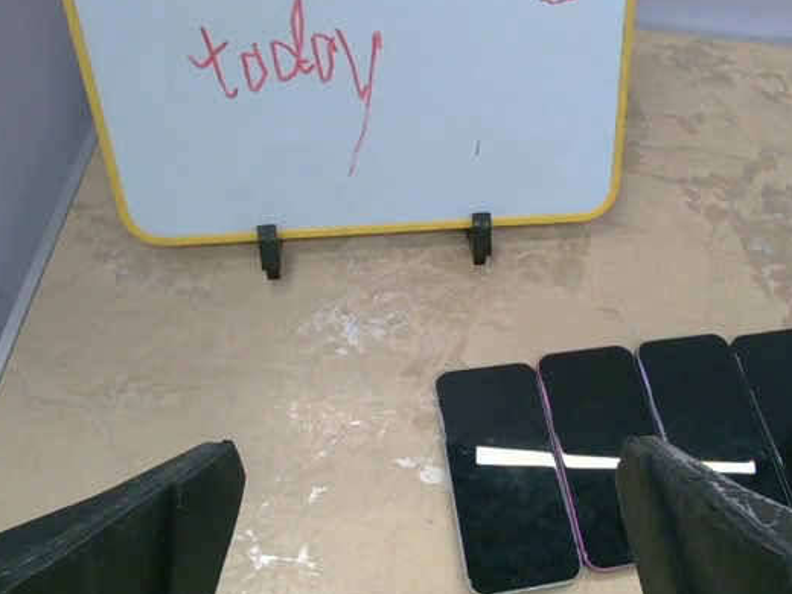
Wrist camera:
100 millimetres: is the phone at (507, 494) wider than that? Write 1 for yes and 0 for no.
0
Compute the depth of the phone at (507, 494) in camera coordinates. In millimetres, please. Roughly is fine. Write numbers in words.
four hundred nine millimetres
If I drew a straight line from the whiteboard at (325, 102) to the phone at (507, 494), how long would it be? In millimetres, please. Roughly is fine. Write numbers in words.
two hundred seventy-six millimetres
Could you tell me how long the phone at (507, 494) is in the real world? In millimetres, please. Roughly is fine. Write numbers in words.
one hundred forty-two millimetres
